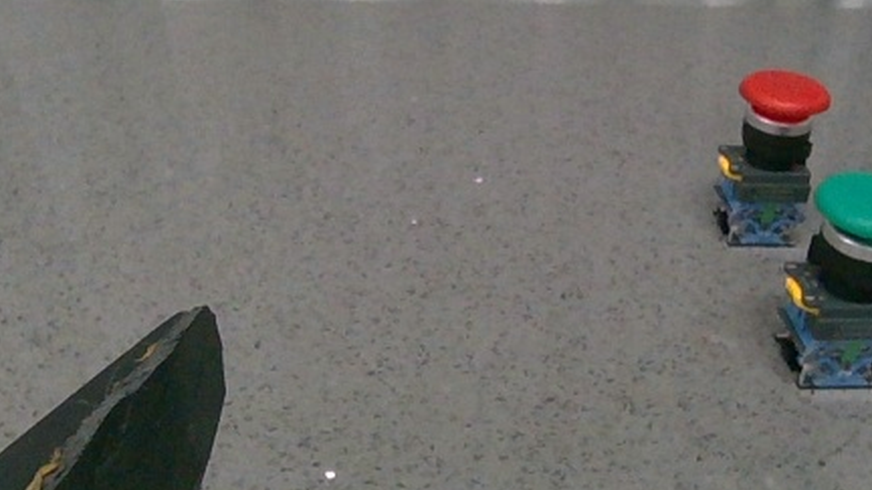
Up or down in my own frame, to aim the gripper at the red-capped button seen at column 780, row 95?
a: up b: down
b
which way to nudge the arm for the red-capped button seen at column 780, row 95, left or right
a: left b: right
b
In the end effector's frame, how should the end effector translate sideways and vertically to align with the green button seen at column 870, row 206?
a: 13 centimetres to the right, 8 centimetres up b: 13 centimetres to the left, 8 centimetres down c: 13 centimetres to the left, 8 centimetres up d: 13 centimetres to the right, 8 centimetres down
d
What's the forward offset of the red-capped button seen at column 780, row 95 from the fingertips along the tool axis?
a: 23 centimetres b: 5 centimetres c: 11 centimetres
a
